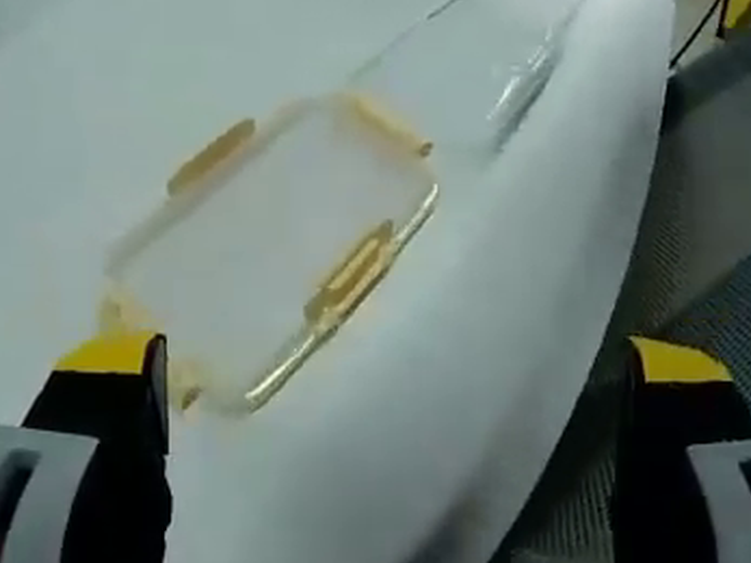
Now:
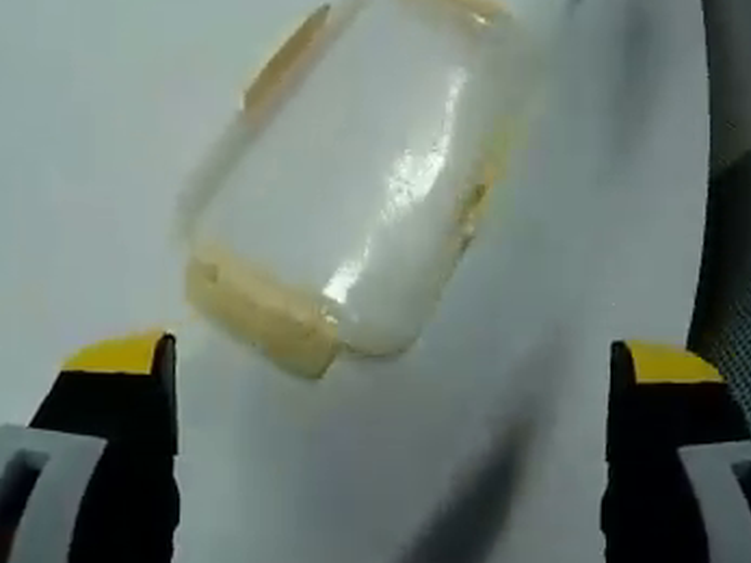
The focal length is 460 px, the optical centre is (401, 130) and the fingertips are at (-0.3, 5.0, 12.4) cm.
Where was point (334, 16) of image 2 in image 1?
[261, 131]
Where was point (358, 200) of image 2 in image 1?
[244, 282]
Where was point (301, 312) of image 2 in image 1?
[178, 357]
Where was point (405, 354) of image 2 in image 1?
[253, 410]
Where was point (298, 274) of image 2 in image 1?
[183, 328]
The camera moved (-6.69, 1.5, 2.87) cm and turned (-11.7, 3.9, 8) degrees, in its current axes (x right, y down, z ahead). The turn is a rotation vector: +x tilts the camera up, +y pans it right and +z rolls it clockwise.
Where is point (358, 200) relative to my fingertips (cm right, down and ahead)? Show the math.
In image 1: (244, 282)
Lens distortion: too large to triangulate
Depth by eye: about 18.8 cm
Right of the camera = (x - centre x) * depth / focal length = (358 - 401) * 18.8 / 460 = -1.8 cm
Down from the camera = (y - centre y) * depth / focal length = (200 - 130) * 18.8 / 460 = 2.9 cm
From the fingertips = (right, down, depth) - fingertips = (-1.8, 2.9, 18.8) - (-0.3, 5.0, 12.4) = (-1.5, -2.1, 6.4) cm
Between the fingers? no
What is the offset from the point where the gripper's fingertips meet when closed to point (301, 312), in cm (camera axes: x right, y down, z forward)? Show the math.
In image 1: (178, 357)
Lens distortion: too large to triangulate
Depth by eye: about 16.1 cm
Right of the camera: about -3.8 cm
Down from the camera: about 6.9 cm
From the fingertips = (right, down, depth) - fingertips = (-3.8, 6.9, 16.1) - (-0.3, 5.0, 12.4) = (-3.5, 1.9, 3.7) cm
Between the fingers? no
